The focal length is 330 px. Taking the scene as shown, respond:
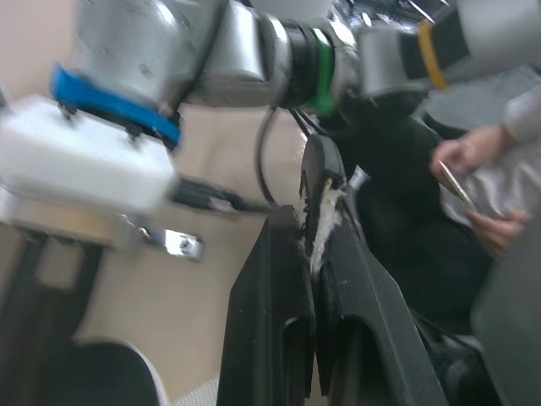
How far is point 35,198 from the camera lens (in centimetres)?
10.6

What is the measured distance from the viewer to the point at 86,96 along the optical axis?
158 mm

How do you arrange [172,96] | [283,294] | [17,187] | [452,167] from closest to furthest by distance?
[283,294]
[17,187]
[172,96]
[452,167]

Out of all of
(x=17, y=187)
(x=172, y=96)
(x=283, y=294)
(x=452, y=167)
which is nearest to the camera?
(x=283, y=294)

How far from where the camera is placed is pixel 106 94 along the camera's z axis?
16.2cm

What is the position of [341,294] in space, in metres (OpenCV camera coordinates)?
(0.013, 0.017, 0.061)

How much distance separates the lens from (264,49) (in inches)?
8.35

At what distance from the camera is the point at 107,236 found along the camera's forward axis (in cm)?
12.4

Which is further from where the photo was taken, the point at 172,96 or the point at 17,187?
the point at 172,96

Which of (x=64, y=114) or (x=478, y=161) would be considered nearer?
(x=64, y=114)

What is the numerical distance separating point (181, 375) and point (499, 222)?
0.625m

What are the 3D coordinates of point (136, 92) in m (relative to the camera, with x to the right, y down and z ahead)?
(-0.068, -0.055, 0.166)

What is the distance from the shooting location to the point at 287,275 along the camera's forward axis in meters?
0.063

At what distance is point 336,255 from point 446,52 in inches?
8.79

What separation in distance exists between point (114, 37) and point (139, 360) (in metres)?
0.165

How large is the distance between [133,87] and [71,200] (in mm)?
80

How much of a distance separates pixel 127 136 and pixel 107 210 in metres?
0.029

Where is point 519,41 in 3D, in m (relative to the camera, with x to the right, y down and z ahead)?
(0.154, -0.100, 0.206)

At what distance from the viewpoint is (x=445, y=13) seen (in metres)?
0.229

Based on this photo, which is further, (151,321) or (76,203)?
(151,321)

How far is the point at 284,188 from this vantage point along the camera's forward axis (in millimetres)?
310

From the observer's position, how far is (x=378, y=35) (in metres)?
0.248
